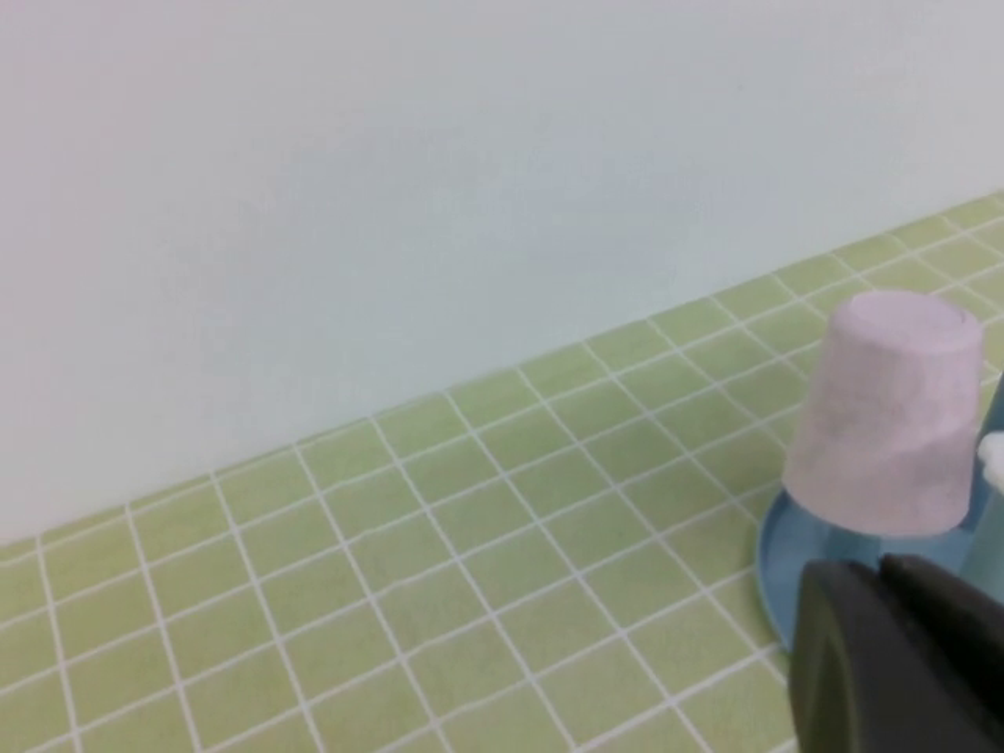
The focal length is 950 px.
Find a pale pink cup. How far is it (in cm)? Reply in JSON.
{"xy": [883, 446], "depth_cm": 42.5}
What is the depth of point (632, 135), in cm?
62.6
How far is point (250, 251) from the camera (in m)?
0.551
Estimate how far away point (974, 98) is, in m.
0.755
